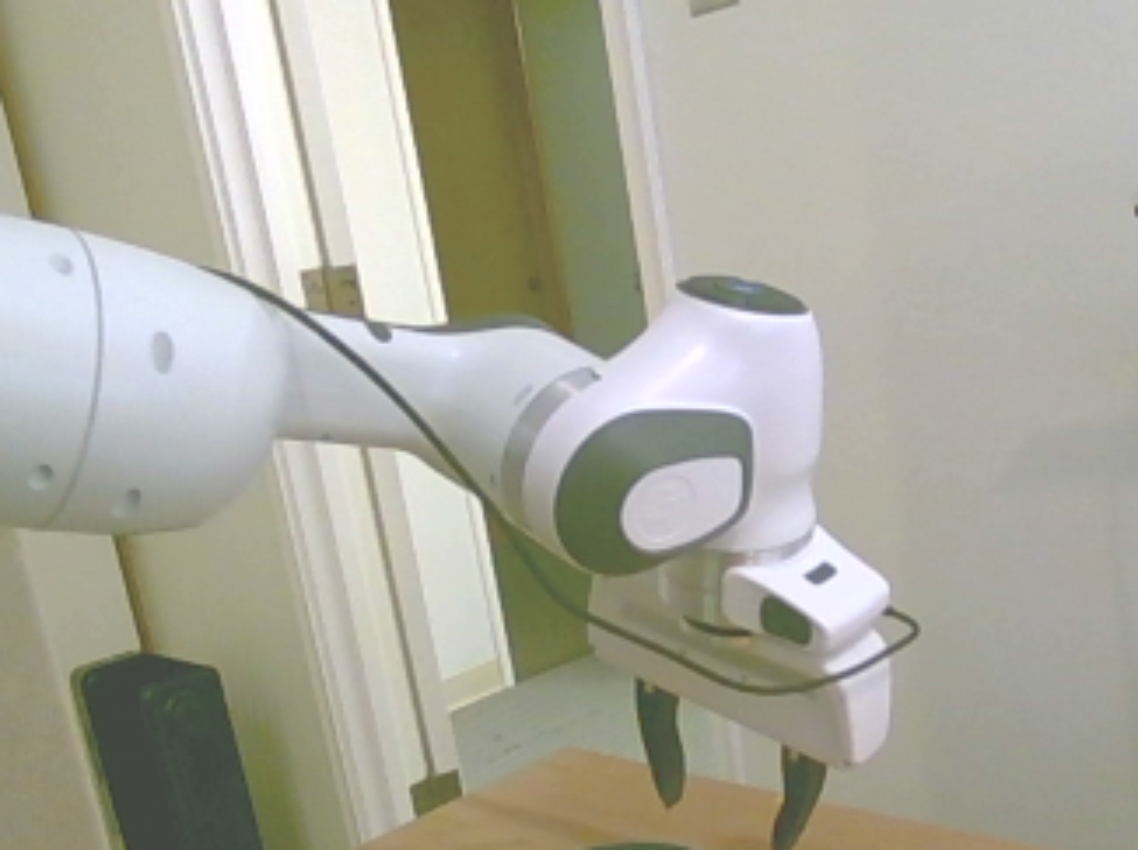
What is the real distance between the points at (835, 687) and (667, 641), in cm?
12.3
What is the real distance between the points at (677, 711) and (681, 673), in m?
0.049
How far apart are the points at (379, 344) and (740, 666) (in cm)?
26.3
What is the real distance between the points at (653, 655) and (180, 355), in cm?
38.9
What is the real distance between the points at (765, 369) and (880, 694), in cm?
19.3
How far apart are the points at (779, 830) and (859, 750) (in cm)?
10.3
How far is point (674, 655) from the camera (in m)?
0.809
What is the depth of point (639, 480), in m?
0.631
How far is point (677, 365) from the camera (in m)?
0.654
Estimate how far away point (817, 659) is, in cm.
73.0
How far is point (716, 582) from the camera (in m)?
0.731
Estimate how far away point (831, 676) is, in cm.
73.1
